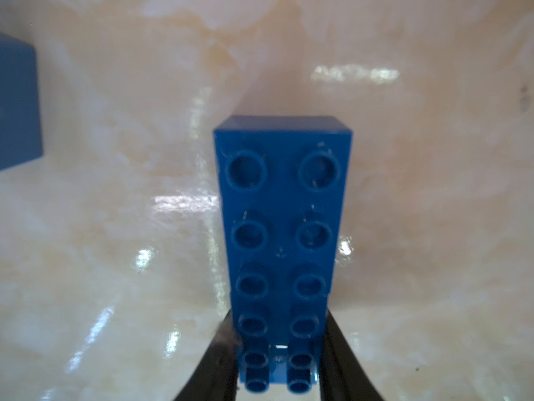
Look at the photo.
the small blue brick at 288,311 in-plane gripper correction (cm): 0.4 right, then 2.4 up
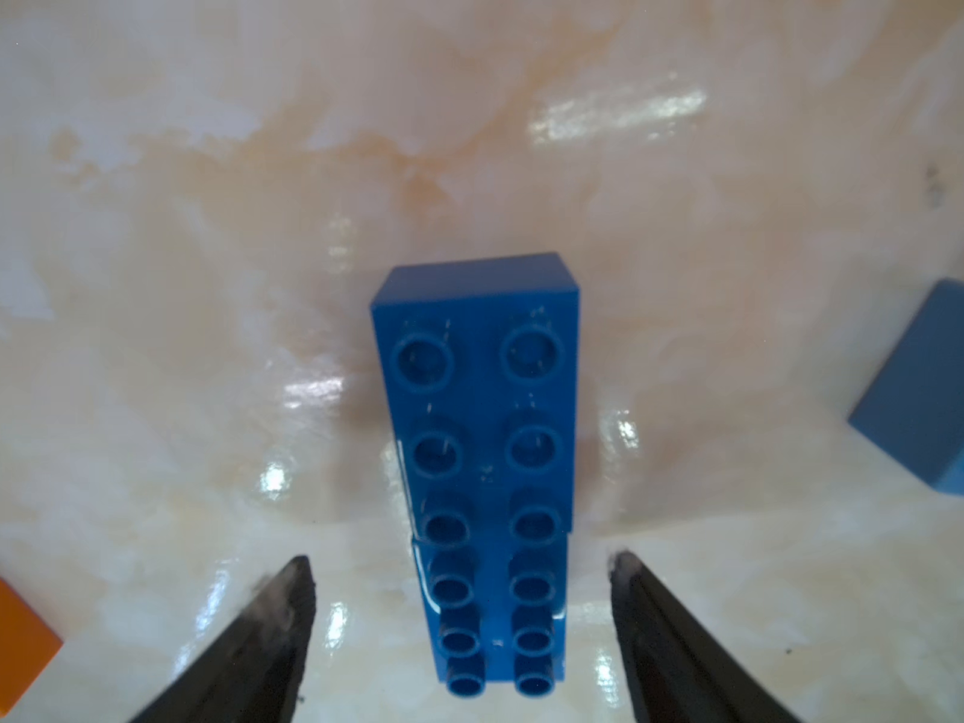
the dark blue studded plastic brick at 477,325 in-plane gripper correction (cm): 0.3 right, then 6.3 up
